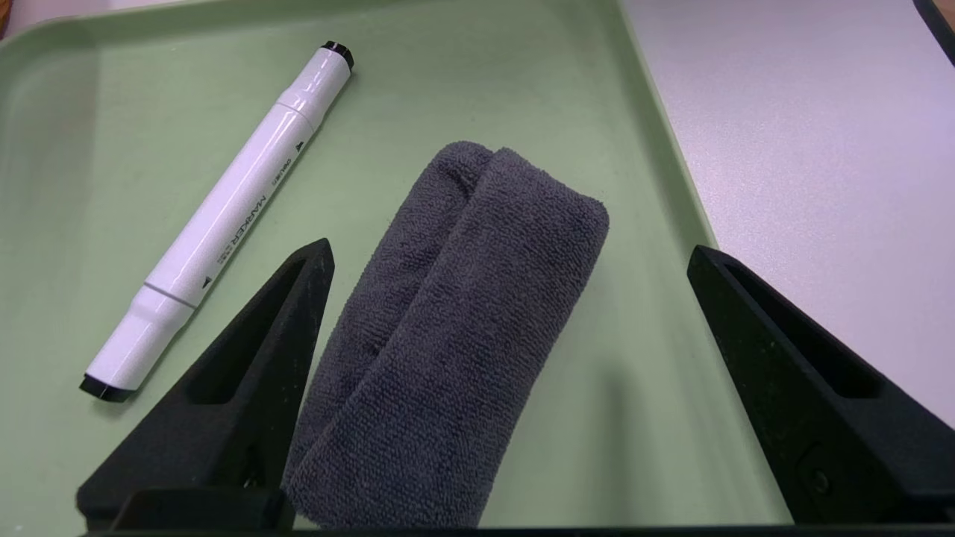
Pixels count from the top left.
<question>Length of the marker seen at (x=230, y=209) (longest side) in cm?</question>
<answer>15.3cm.</answer>
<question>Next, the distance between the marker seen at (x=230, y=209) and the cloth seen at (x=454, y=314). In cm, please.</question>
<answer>9.9cm.</answer>
